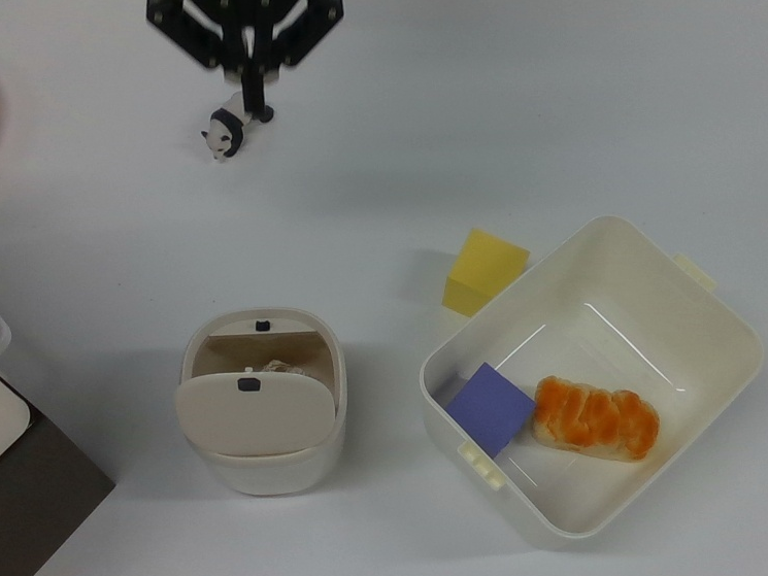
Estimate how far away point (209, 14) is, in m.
0.587
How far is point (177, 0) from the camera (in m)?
0.584
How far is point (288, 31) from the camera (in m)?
0.627
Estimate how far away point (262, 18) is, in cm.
58.4
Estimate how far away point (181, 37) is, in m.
0.598
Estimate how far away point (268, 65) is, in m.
0.624
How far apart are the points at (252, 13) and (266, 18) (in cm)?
1.2
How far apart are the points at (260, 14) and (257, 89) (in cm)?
7.0
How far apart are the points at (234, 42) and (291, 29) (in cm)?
4.6
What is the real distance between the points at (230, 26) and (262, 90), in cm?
6.8
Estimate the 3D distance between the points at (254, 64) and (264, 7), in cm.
5.4
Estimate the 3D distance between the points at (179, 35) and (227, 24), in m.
0.034
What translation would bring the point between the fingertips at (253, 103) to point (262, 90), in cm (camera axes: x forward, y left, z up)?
-1.8, -0.9, 0.6
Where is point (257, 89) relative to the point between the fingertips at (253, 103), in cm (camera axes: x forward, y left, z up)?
-2.5, -0.7, 0.5
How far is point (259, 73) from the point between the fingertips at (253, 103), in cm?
4.1
